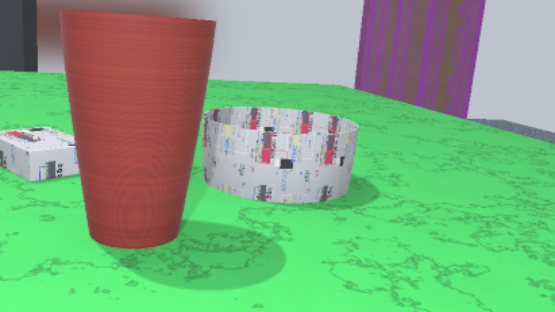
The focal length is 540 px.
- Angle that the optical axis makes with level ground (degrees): 13
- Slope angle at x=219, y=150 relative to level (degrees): 88
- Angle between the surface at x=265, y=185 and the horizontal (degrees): 86
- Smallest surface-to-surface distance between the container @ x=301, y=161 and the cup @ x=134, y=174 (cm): 7.1
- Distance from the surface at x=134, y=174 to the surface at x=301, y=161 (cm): 16.0
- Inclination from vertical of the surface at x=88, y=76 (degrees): 6
